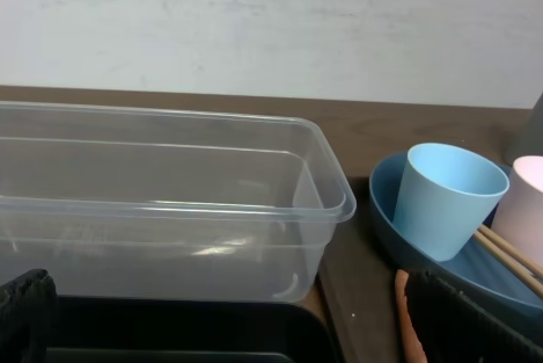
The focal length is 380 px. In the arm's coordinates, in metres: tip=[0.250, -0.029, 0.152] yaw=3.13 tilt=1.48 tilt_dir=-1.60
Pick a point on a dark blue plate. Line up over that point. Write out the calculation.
Dark blue plate: at (498, 281)
Where the gripper would land: below the image
Error right in the image ≈ 0.243 m
Error up in the image ≈ 0.148 m
Image right, in the arm's axes = (cos(yaw), sin(yaw)) = (cos(3.13), sin(3.13)) = (-1.000, 0.012)
Image up, in the arm's axes = (-sin(yaw), cos(yaw)) = (-0.012, -1.000)
Move = error right × image right + error up × image up = 0.243 × (-1.000, 0.012) + 0.148 × (-0.012, -1.000) = (-0.245, -0.145) m
Target = tip + move = (0.250, -0.029) + (-0.245, -0.145) = (0.005, -0.174) m
Distance to move = √((-0.245)² + (-0.145)²) = 0.285 m
Lined up already (within 0.02 m)? 0.285 ≥ 0.02, so no
